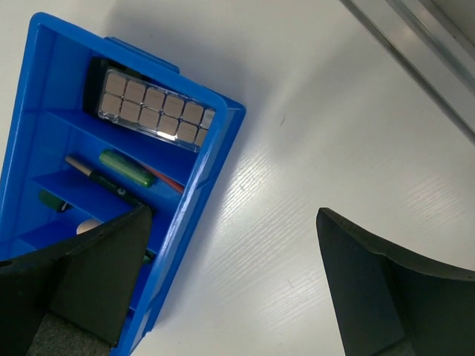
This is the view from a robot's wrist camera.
> What's the approach distance from the fingertips to the blue tray located at column 52, row 129?
a. 8.8 cm
b. 29.0 cm
c. 16.0 cm
c
> Is the blue tray located at column 52, row 129 leftward or rightward of the gripper?
a. left
b. right
a
